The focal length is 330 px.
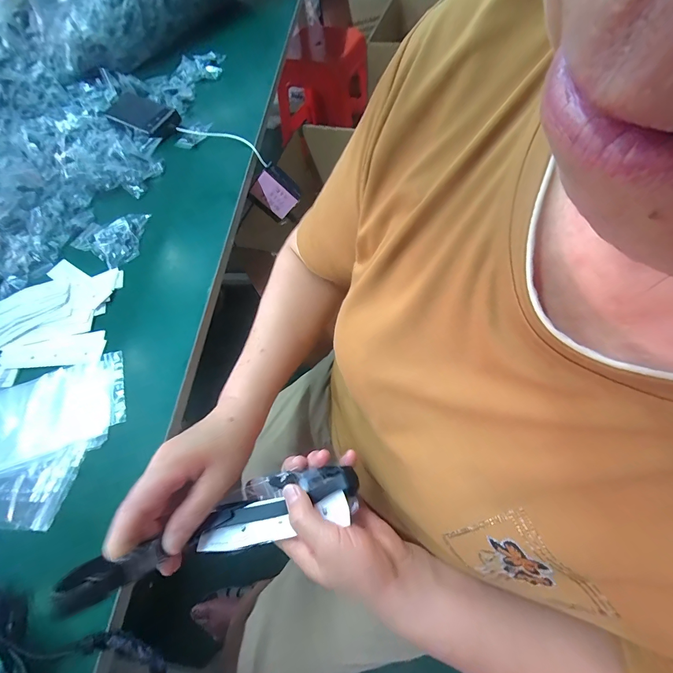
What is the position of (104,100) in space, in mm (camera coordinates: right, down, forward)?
(-510, -519, 725)

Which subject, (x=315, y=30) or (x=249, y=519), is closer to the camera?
(x=249, y=519)

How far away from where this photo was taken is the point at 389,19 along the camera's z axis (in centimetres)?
114.0

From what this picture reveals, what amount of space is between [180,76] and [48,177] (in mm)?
377

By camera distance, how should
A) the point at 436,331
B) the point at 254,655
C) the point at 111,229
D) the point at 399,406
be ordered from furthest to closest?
the point at 111,229, the point at 254,655, the point at 399,406, the point at 436,331

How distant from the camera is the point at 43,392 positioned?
1.332 ft

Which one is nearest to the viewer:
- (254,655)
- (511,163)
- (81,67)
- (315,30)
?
(511,163)

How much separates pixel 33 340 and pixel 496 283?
57.3 centimetres

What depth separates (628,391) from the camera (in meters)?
0.14

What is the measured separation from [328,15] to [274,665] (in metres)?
2.24

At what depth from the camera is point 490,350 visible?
0.18 m

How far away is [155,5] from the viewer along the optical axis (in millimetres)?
739

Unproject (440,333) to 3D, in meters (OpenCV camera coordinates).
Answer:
(0.065, -0.002, 0.205)

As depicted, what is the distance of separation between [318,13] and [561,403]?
238.9cm

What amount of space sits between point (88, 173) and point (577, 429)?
0.78m

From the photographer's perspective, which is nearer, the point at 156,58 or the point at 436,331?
the point at 436,331

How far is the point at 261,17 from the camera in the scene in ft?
3.13

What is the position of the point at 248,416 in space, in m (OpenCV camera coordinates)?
(-0.087, 0.079, 0.326)

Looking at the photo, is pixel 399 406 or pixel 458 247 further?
pixel 399 406

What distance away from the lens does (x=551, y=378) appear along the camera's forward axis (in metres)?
0.16

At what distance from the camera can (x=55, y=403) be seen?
39.8 cm

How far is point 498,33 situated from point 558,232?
0.11 metres

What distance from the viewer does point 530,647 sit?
242 millimetres
